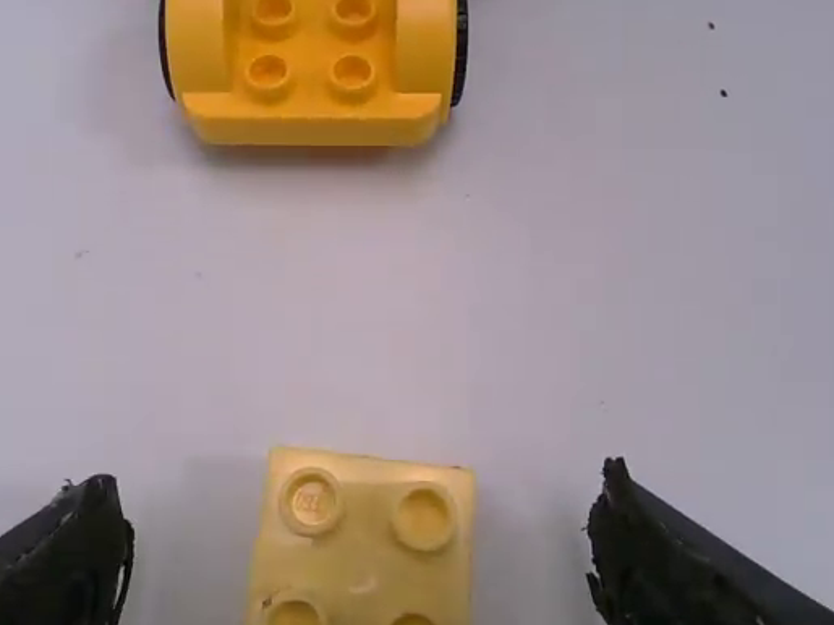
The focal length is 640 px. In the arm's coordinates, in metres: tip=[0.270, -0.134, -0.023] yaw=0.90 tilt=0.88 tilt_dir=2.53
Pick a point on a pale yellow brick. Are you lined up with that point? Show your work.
Pale yellow brick: pixel (361, 578)
Where the gripper would land, going straight down: (353, 513)
Error right in the picture ~ 0.000 m
Error up in the picture ~ -0.009 m
Picture right, in the arm's axes = (cos(yaw), sin(yaw)) = (cos(0.90), sin(0.90)) = (0.622, 0.783)
Picture up, in the arm's axes = (-sin(yaw), cos(yaw)) = (-0.783, 0.622)
Move = error right * picture right + error up * picture up = 0.000 * (0.622, 0.783) + (-0.009) * (-0.783, 0.622) = (0.007, -0.006) m
New position = tip + move = (0.270, -0.134) + (0.007, -0.006) = (0.277, -0.140) m
Distance to move = sqrt(0.007**2 + (-0.006)**2) = 0.009 m
Lined up (within 0.02 m)? 0.009 < 0.02, so yes
